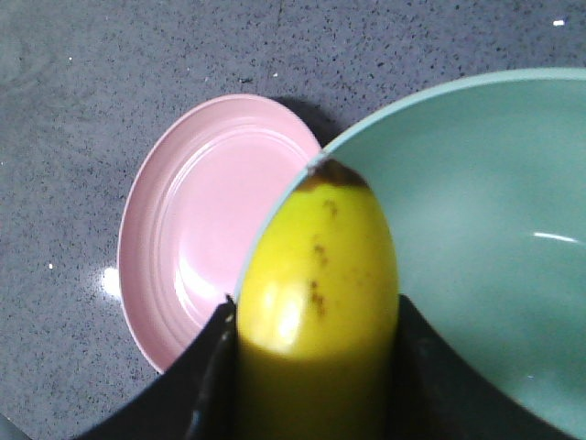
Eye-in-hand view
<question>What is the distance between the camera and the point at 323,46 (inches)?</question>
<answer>The point at 323,46 appears at a camera distance of 12.3 inches.</answer>
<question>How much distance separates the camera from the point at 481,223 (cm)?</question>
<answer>Looking through the camera, the point at 481,223 is about 20.1 centimetres away.</answer>
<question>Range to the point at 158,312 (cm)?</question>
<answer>Along the camera's viewing axis, the point at 158,312 is 34.7 centimetres out.</answer>
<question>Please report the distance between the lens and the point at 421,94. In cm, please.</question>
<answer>Measured from the camera, the point at 421,94 is 15.5 centimetres away.</answer>
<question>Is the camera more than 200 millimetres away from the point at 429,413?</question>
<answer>no</answer>
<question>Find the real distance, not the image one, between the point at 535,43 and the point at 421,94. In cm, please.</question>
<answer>The segment joining the point at 535,43 and the point at 421,94 has a length of 11.8 centimetres.</answer>
